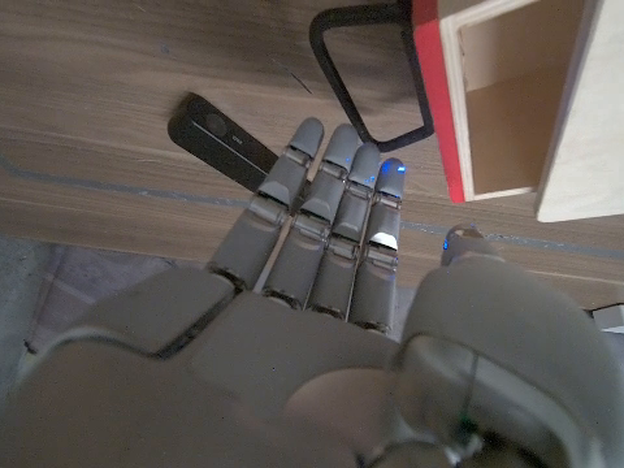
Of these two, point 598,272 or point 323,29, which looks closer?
point 323,29

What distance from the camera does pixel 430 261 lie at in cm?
51.0

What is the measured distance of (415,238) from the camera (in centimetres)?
43.9

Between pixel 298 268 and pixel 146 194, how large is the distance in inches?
15.90

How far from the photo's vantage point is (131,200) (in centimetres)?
45.7

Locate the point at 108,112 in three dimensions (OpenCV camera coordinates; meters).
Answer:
(-0.194, -0.108, 0.307)

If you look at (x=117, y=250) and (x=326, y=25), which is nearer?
(x=326, y=25)

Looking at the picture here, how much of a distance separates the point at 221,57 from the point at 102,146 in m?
0.205

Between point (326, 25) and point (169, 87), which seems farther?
point (169, 87)

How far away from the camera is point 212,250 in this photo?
588 mm

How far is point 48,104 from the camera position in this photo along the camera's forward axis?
313 mm

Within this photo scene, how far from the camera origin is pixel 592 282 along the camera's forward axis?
0.496 meters

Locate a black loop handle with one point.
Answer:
[367, 76]

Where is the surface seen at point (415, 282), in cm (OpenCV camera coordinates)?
(22.8, 9.9, 60.7)

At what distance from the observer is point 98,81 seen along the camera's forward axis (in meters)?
0.278

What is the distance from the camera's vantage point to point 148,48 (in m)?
0.242

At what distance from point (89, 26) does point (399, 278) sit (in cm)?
56.0

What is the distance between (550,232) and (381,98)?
12.66 inches
